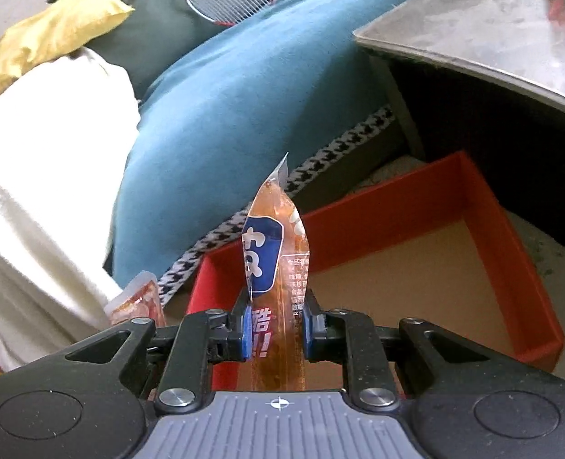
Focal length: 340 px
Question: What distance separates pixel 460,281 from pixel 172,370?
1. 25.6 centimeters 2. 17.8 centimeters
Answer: 1

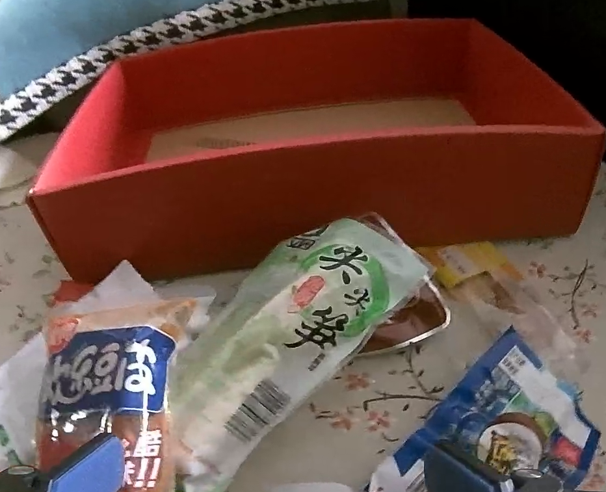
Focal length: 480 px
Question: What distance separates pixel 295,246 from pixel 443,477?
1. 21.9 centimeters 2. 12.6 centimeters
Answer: 2

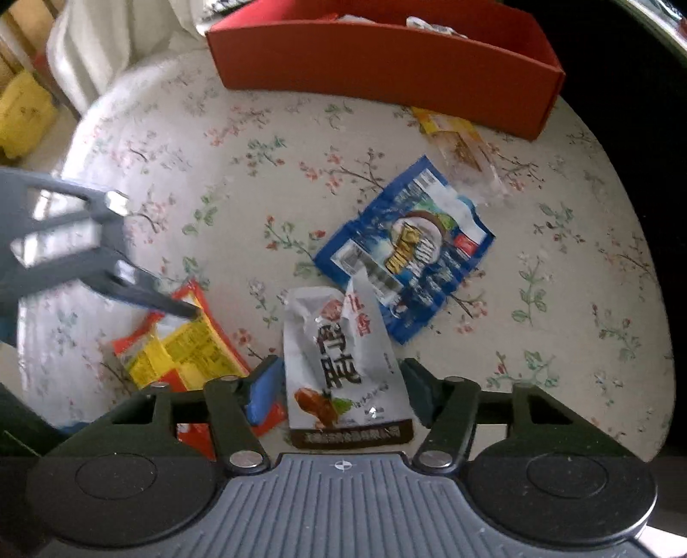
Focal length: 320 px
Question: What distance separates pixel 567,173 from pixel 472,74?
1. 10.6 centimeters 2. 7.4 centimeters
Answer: 1

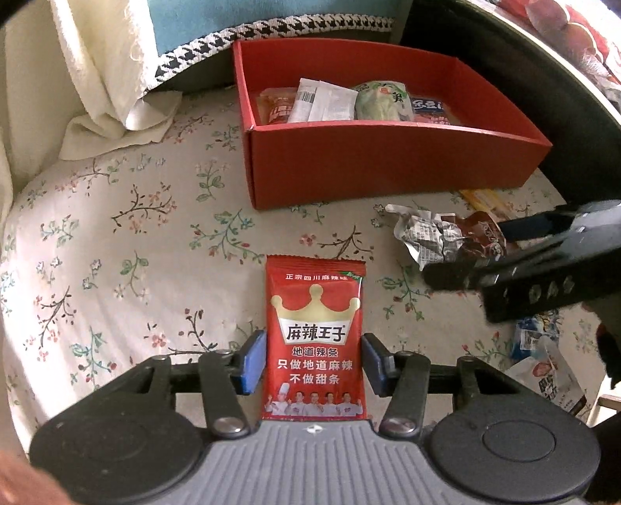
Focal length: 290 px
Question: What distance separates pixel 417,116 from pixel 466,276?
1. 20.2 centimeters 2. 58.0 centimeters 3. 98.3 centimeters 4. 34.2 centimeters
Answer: 1

